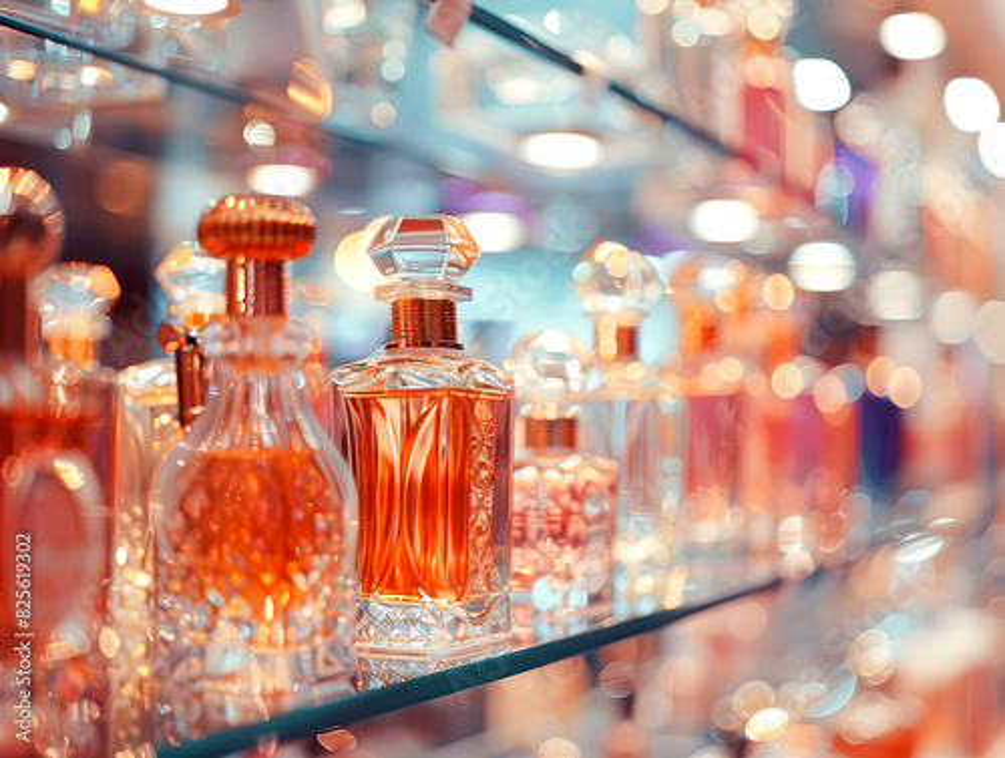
The tall slender bottle at x=254, y=505 lies at a distance from the gold bottle cap at x=258, y=248 of about 74mm.
For the gold bottle cap at x=258, y=248, the width is 32mm.
The tall slender bottle at x=254, y=505 has a width of 57mm.
